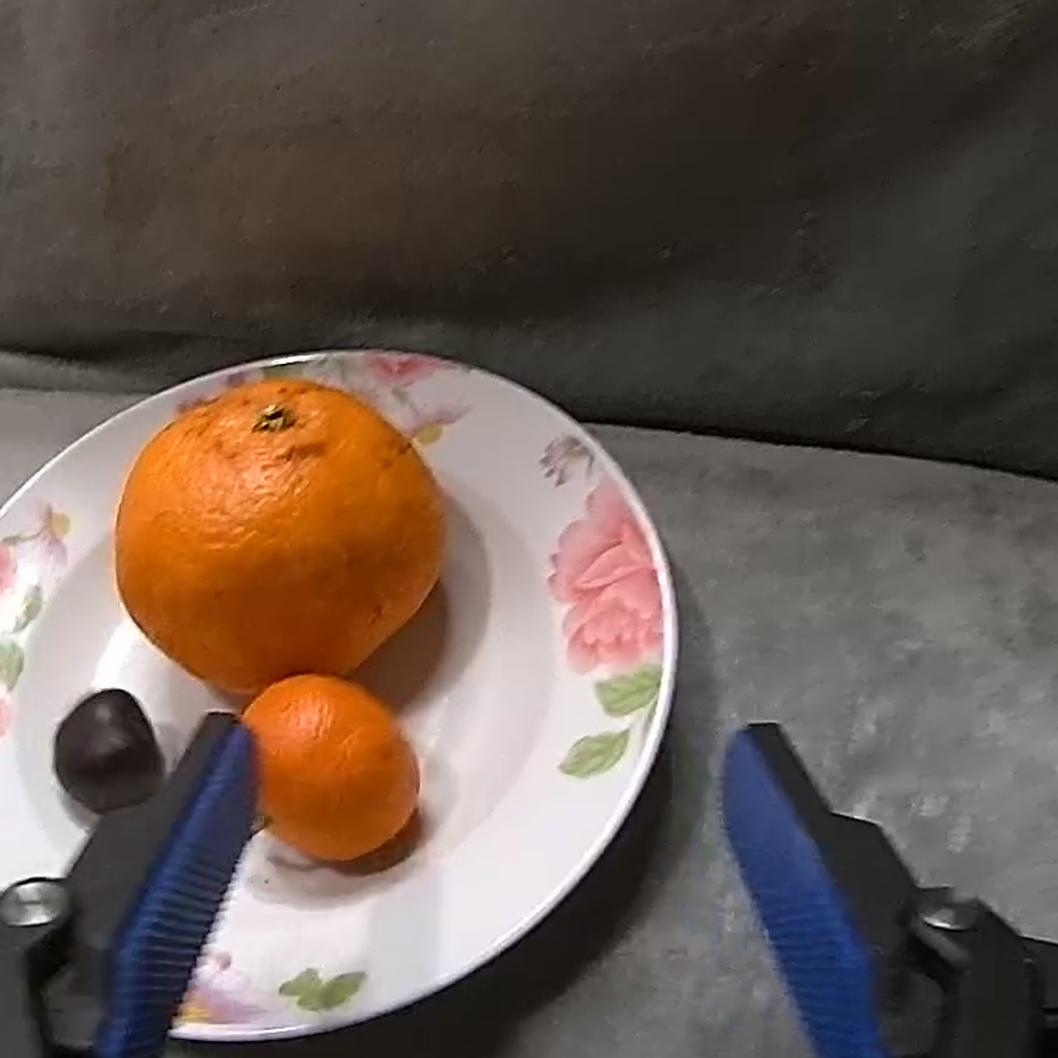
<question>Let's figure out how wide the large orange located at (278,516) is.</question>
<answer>0.068 metres</answer>
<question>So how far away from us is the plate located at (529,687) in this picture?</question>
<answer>0.181 metres</answer>
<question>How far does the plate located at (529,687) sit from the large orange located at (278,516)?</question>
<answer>0.063 metres</answer>
